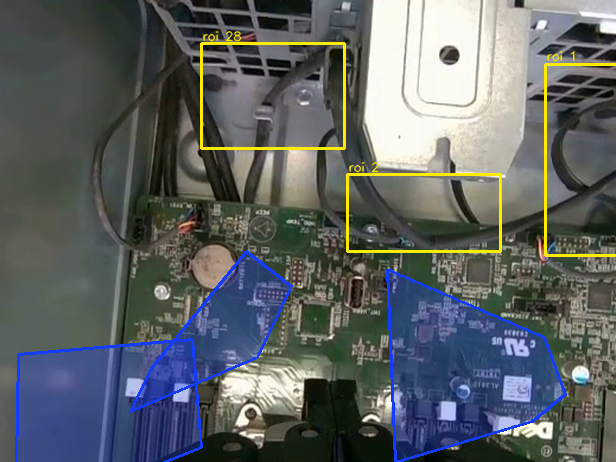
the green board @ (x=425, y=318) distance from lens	221 mm.
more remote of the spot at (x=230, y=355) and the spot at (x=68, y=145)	The spot at (x=230, y=355).
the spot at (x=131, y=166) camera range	214 mm.
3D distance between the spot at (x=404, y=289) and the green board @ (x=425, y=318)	17 mm.
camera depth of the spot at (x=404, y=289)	221 mm.
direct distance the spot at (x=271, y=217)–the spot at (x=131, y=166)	68 mm.
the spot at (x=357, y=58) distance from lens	156 mm.
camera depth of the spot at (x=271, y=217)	221 mm.
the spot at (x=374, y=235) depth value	219 mm.
